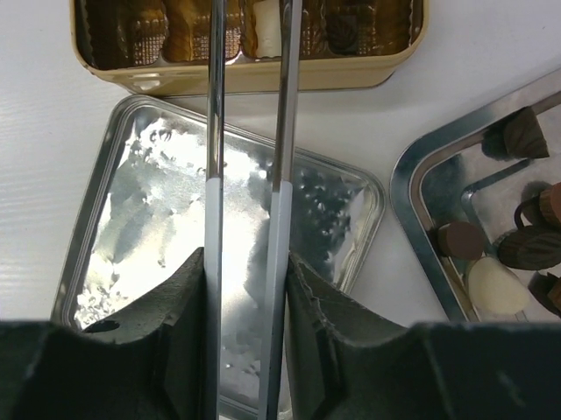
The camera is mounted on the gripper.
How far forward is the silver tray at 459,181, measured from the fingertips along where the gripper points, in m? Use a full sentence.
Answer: Along the tool axis, the silver tray at 459,181 sits beyond the tool tip by 0.081 m.
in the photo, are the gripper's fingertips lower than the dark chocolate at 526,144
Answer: Yes.
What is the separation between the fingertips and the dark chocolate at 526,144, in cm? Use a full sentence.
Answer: Right now, the dark chocolate at 526,144 is 17.9 cm from the gripper tips.
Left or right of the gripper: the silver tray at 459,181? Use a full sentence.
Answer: In the photo, the silver tray at 459,181 is found to the right of the gripper.
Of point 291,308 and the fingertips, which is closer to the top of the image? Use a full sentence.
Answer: The fingertips are closer to the top edge than point 291,308.
